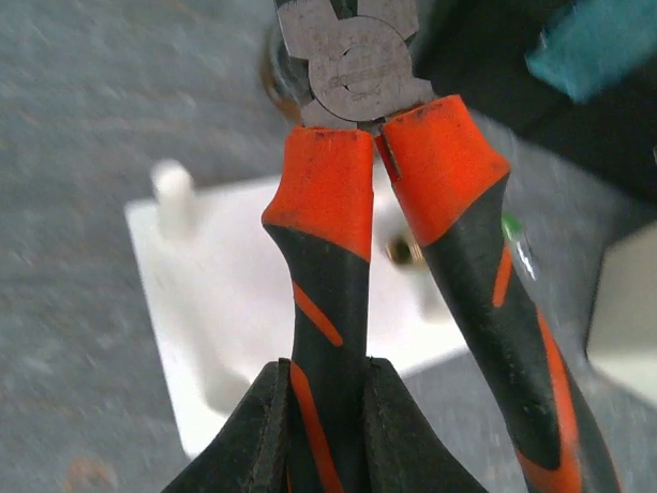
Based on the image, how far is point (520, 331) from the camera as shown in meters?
0.077

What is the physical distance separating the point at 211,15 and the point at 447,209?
0.898 feet

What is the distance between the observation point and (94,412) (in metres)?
0.186

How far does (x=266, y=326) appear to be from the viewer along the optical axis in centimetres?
20.8

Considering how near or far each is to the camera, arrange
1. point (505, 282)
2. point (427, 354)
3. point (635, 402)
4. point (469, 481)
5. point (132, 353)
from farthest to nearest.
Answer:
point (635, 402)
point (427, 354)
point (132, 353)
point (505, 282)
point (469, 481)

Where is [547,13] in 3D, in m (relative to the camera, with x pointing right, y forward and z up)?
(0.122, 0.231, 0.130)

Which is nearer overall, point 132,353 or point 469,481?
point 469,481

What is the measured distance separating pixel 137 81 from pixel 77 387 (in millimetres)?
175

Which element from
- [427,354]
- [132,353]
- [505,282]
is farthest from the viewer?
[427,354]

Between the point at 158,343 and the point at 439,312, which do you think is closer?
the point at 158,343

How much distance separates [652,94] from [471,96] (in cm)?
11.1

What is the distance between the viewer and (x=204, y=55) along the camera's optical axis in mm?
272

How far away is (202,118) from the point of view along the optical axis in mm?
255

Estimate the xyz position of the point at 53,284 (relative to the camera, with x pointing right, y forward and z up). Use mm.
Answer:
(-131, 198, -18)

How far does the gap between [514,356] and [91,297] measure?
0.195 meters

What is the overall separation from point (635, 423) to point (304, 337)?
0.293 metres

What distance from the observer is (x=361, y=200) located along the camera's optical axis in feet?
0.268

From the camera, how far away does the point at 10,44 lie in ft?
0.778

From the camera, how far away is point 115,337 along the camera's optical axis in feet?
0.652

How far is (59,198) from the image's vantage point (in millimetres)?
214

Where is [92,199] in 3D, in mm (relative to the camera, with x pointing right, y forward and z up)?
(-123, 219, 24)

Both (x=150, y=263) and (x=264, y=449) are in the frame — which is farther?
(x=150, y=263)

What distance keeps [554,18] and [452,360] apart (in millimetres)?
202
